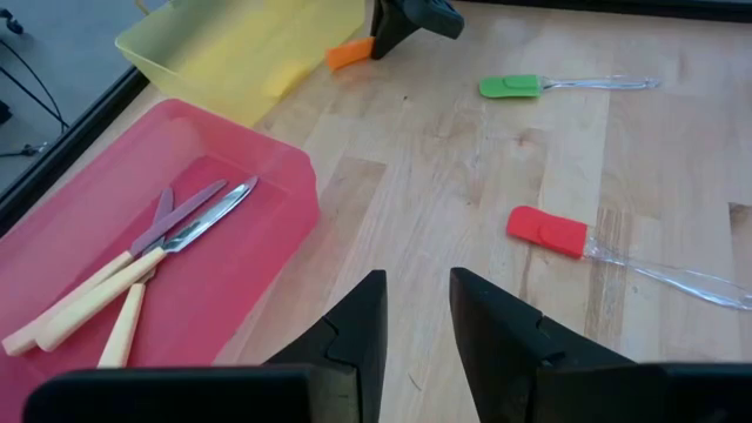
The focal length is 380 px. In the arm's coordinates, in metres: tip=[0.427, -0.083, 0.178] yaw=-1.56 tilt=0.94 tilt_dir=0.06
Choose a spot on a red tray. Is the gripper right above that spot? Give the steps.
Red tray: at (71, 254)
Going straight down, the gripper lands at: (413, 390)
Offset right in the image ≈ -0.299 m
Offset up in the image ≈ 0.114 m
Image right, in the arm's axes = (cos(yaw), sin(yaw)) = (cos(-1.56), sin(-1.56)) = (0.011, -1.000)
Image up, in the arm's axes = (-sin(yaw), cos(yaw)) = (1.000, 0.011)
Move = offset right · image right + offset up · image up = -0.299 · (0.011, -1.000) + 0.114 · (1.000, 0.011) = (0.111, 0.300) m
Goal = tip + move = (0.427, -0.083) + (0.111, 0.300) = (0.538, 0.217) m
Distance to move = √(0.111² + 0.300²) = 0.320 m
Lined up (within 0.02 m)? 0.320 ≥ 0.02, so no
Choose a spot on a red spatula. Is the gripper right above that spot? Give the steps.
Red spatula: at (549, 230)
Going straight down, the gripper lands at: (413, 390)
Offset right in the image ≈ 0.115 m
Offset up in the image ≈ 0.115 m
Image right, in the arm's axes = (cos(yaw), sin(yaw)) = (cos(-1.56), sin(-1.56)) = (0.011, -1.000)
Image up, in the arm's axes = (-sin(yaw), cos(yaw)) = (1.000, 0.011)
Move = offset right · image right + offset up · image up = 0.115 · (0.011, -1.000) + 0.115 · (1.000, 0.011) = (0.116, -0.114) m
Goal = tip + move = (0.427, -0.083) + (0.116, -0.114) = (0.543, -0.197) m
Distance to move = √(0.116² + (-0.114)²) = 0.163 m
Lined up (within 0.02 m)? 0.163 ≥ 0.02, so no
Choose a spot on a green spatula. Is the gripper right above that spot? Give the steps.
Green spatula: at (510, 86)
Going straight down, the gripper lands at: (413, 390)
Offset right in the image ≈ 0.115 m
Offset up in the image ≈ 0.287 m
Image right, in the arm's axes = (cos(yaw), sin(yaw)) = (cos(-1.56), sin(-1.56)) = (0.011, -1.000)
Image up, in the arm's axes = (-sin(yaw), cos(yaw)) = (1.000, 0.011)
Move = offset right · image right + offset up · image up = 0.115 · (0.011, -1.000) + 0.287 · (1.000, 0.011) = (0.288, -0.112) m
Goal = tip + move = (0.427, -0.083) + (0.288, -0.112) = (0.715, -0.195) m
Distance to move = √(0.288² + (-0.112)²) = 0.309 m
Lined up (within 0.02 m)? 0.309 ≥ 0.02, so no
